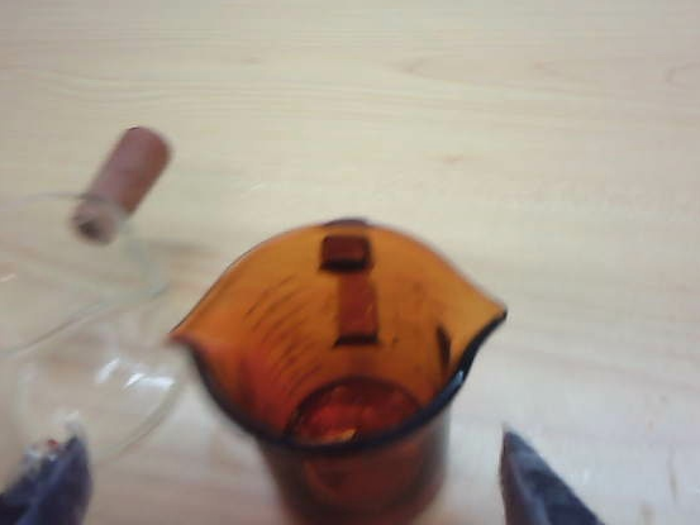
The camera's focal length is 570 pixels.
**hand lined up w/ the amber cup @ (334,340) to within 2 in?**
yes

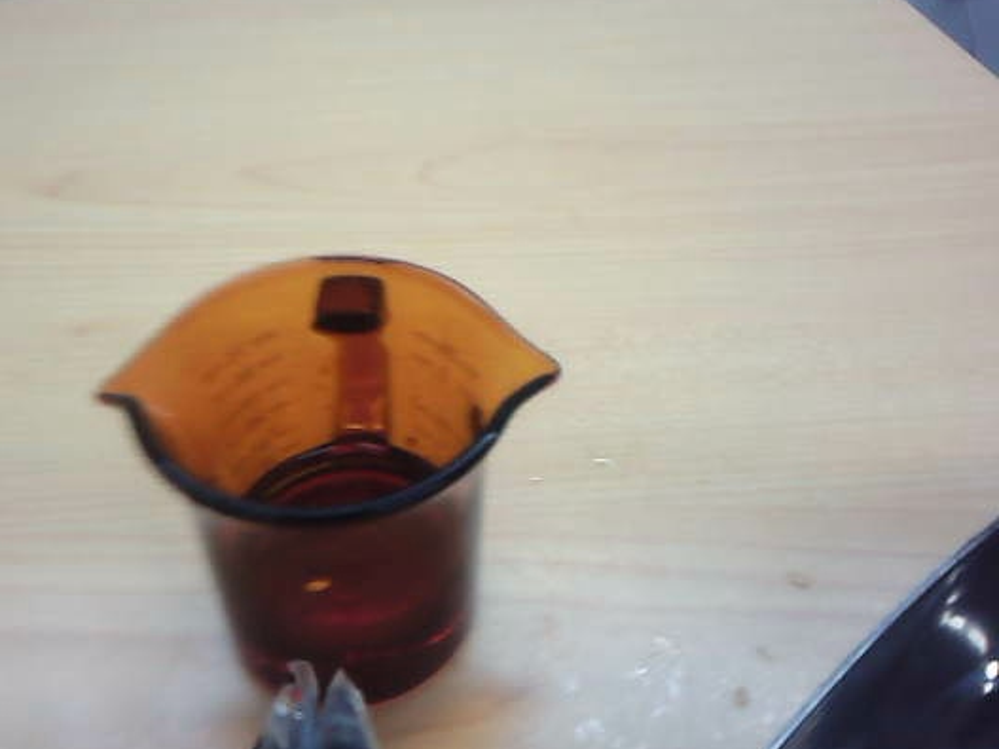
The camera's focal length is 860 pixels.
**hand lined up w/ the shiny metal scoop @ (895,742) to within 2 in?**
no

